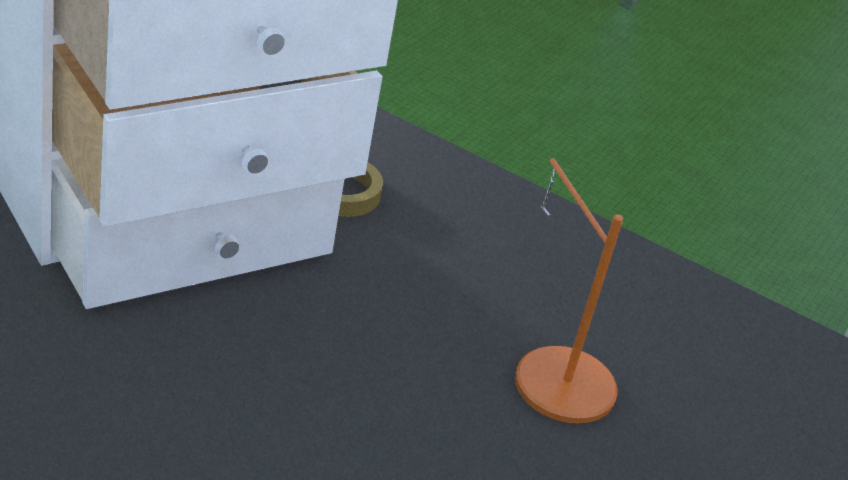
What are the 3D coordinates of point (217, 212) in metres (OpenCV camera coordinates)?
(-0.232, -0.031, 1.611)

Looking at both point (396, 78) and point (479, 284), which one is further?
point (396, 78)

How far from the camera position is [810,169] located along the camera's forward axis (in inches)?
152.10

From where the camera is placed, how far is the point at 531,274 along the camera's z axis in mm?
1805

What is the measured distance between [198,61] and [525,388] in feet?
1.712

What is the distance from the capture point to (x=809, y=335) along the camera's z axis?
1.802 meters

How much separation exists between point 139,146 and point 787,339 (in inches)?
33.26

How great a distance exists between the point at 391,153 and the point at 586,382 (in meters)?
0.487

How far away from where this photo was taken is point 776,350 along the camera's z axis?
1767 mm

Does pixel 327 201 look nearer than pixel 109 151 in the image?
No

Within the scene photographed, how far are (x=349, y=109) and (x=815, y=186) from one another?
250.3 centimetres

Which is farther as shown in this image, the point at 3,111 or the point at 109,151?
the point at 3,111

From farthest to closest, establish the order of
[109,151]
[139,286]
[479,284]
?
[479,284], [139,286], [109,151]

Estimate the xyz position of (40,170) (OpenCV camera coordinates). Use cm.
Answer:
(-42.4, -7.7, 158.4)

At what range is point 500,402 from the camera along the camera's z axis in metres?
1.611

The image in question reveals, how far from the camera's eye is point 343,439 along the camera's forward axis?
1525 mm

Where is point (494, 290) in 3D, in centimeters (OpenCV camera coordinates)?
(8.7, 6.2, 176.7)

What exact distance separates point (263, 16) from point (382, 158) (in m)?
0.553

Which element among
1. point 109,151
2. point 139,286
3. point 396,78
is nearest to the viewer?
point 109,151

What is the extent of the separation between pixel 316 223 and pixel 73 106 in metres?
0.338

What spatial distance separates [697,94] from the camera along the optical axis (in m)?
4.081

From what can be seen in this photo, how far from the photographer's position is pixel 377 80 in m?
1.556

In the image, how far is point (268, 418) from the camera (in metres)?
1.531
